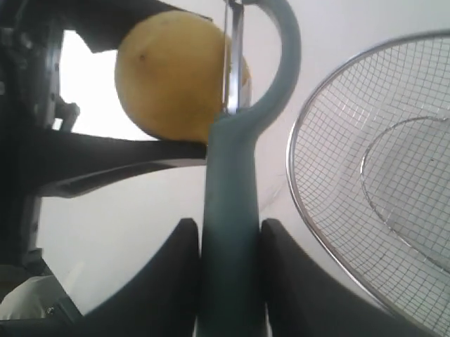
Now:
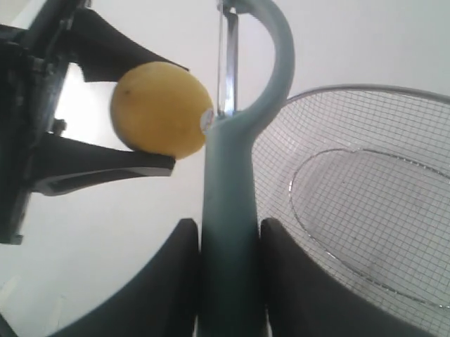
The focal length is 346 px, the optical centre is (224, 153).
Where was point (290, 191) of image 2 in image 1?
[361, 173]
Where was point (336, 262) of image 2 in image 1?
[426, 263]
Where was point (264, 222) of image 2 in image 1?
on the gripper
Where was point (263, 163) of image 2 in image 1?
[325, 140]
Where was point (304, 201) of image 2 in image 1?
[379, 186]
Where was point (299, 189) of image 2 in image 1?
[374, 170]
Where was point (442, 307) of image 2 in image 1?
out of view
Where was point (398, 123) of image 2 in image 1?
out of view
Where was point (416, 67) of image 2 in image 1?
out of view
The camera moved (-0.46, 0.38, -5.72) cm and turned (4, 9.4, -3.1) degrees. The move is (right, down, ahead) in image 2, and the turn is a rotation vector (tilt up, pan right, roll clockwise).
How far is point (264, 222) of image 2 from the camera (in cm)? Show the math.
Match in image 1: it moves with the camera, so can't triangulate
Depth ≈ 11.2 cm
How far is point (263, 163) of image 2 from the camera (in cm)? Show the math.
Match in image 1: (325, 140)
Lens distortion: small
Without the rotation = (325, 140) rotated by (-4, -9.4, 3.1) degrees = (266, 168)
Shift in y = 168 - 163 = 5 px, too small to triangulate
Depth ≈ 39.4 cm
